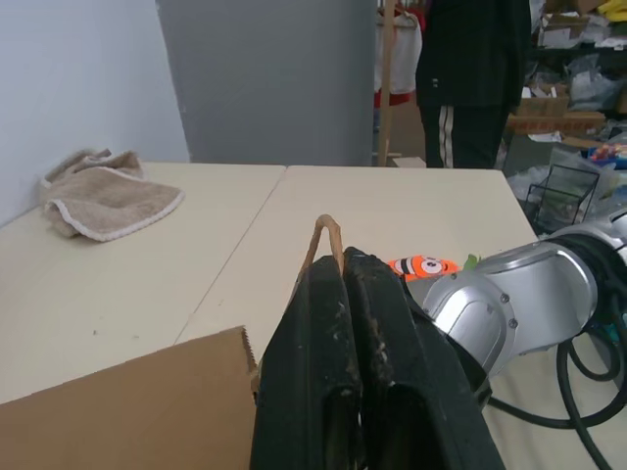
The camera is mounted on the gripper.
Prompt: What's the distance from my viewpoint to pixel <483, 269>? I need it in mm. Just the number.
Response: 233

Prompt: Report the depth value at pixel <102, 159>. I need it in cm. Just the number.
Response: 71.4

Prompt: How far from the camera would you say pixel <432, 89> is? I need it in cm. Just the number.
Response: 95.1

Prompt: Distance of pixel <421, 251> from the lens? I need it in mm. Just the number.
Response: 475

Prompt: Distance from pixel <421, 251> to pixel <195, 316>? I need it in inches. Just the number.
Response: 10.8

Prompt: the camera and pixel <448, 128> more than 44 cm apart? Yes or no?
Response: Yes.

